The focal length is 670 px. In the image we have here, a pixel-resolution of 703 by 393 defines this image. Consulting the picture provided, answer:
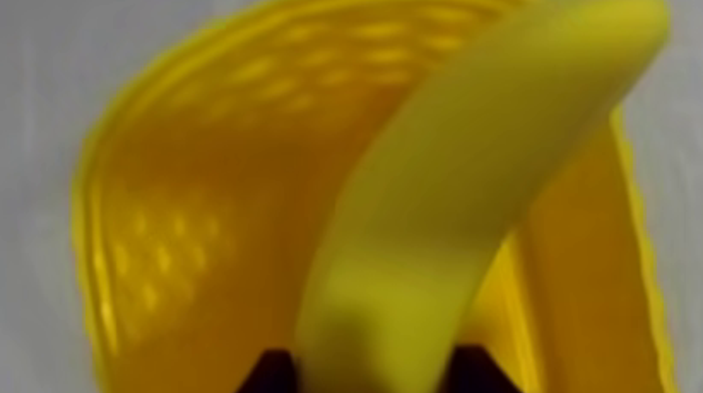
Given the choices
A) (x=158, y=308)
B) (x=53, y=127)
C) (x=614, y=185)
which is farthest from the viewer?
(x=53, y=127)

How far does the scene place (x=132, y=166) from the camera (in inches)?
9.75

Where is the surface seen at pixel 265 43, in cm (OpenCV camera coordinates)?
(-3.0, -5.4, 22.6)

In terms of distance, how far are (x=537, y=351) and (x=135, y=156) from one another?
0.639ft

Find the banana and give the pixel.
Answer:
(447, 236)

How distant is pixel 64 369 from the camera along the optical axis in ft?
1.18

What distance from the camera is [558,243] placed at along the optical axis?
260 millimetres

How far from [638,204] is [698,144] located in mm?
140

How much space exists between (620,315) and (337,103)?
14.7 cm

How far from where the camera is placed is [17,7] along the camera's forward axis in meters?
0.39

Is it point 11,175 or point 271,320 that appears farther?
point 11,175

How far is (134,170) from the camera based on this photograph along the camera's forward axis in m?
0.25

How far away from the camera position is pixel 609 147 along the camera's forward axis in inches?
7.36

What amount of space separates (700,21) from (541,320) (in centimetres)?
17.0

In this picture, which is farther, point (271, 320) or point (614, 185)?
point (271, 320)

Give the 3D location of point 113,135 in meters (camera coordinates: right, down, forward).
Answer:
(-0.087, -0.023, 0.231)

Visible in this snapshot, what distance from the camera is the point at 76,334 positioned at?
35.8 cm

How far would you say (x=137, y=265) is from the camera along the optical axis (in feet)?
0.84
